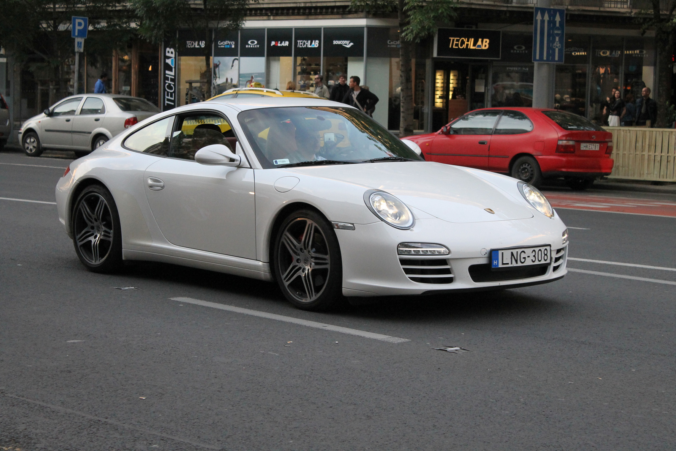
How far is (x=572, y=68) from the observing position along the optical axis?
30328 millimetres

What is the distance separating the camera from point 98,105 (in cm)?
2127

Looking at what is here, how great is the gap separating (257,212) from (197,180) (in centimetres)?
68

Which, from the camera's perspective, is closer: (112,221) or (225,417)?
(225,417)

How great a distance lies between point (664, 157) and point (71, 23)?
18.1 metres

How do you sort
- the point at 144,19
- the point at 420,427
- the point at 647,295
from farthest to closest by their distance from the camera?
the point at 144,19
the point at 647,295
the point at 420,427

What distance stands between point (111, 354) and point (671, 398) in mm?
2882

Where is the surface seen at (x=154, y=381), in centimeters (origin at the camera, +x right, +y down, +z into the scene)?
(-90, 77, 433)

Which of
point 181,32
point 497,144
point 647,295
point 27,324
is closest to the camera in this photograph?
point 27,324

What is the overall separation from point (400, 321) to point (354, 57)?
24011mm

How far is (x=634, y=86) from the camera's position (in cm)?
3095

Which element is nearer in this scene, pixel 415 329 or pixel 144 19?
pixel 415 329

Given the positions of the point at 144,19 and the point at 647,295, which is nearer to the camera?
the point at 647,295

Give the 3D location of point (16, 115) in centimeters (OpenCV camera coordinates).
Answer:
(-1366, -467, 3750)

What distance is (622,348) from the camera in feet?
16.6

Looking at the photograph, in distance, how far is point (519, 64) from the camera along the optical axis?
29.6 meters

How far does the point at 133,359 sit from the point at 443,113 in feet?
84.8

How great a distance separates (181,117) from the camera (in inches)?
274

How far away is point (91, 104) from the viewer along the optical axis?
2139 centimetres

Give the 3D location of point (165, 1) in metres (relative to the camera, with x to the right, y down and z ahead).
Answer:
(-4.65, -6.05, 23.77)

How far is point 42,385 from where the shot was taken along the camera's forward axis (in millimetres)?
4277

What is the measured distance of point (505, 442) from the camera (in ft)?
11.6

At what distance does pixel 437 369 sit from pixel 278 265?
5.79 feet
